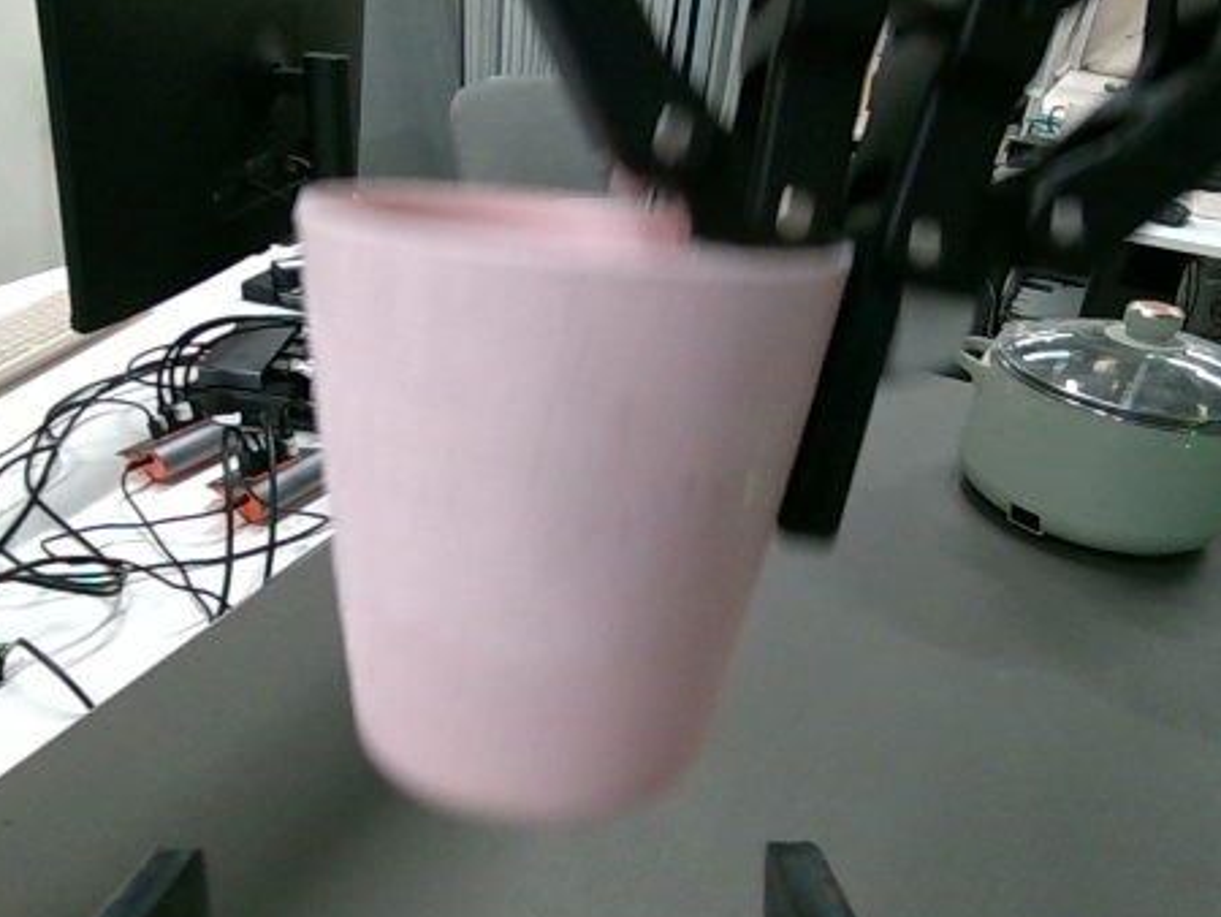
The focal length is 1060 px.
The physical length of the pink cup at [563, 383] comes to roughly 97 millimetres.
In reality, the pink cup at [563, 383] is 65 millimetres wide.
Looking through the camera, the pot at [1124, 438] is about 843 millimetres away.
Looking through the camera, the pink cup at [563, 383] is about 131 millimetres away.
